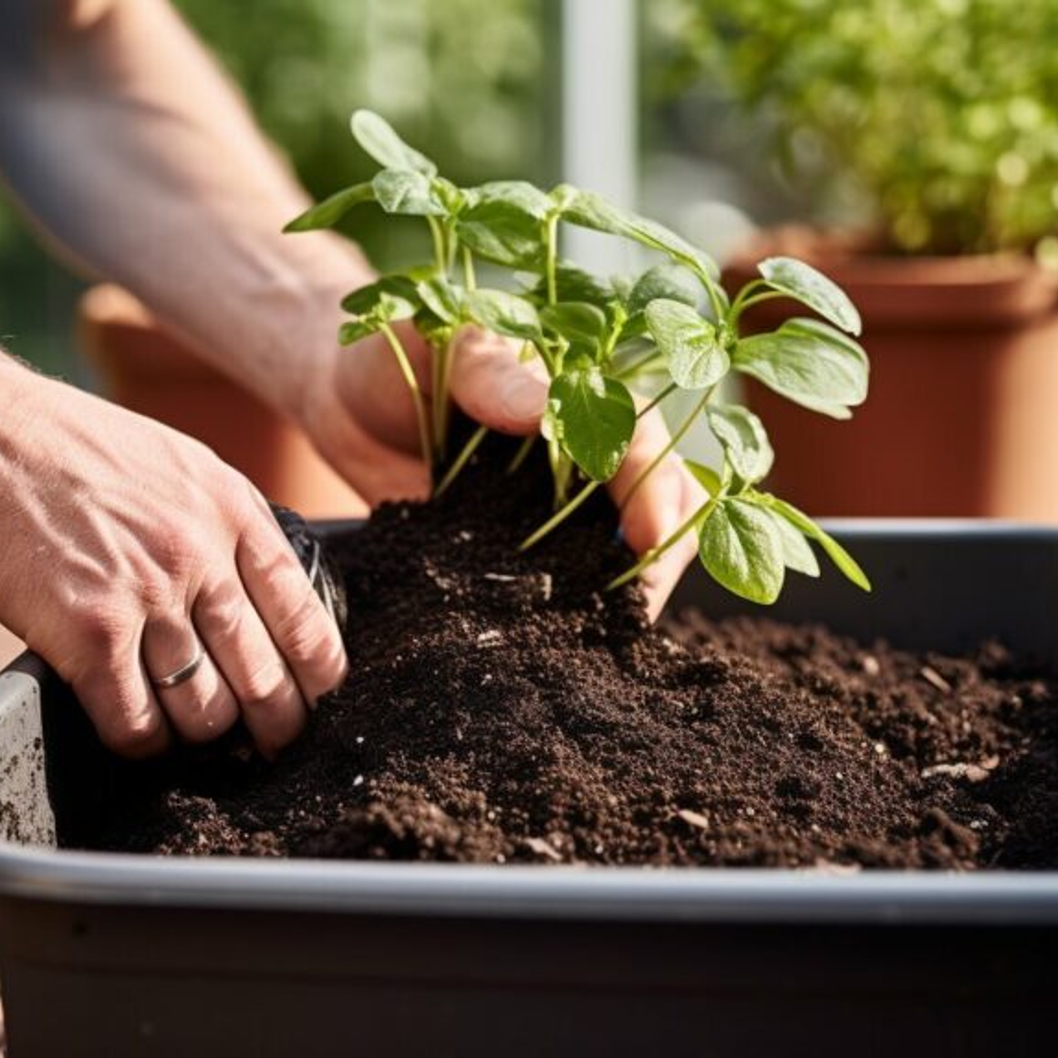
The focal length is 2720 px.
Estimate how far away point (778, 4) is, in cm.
166.3
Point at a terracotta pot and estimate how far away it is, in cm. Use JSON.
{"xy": [961, 384], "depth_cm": 158.5}
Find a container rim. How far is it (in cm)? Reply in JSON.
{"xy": [686, 893], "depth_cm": 74.1}
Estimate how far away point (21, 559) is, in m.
0.924
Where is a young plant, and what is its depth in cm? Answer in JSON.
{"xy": [609, 349], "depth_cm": 97.2}
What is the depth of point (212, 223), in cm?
124.0
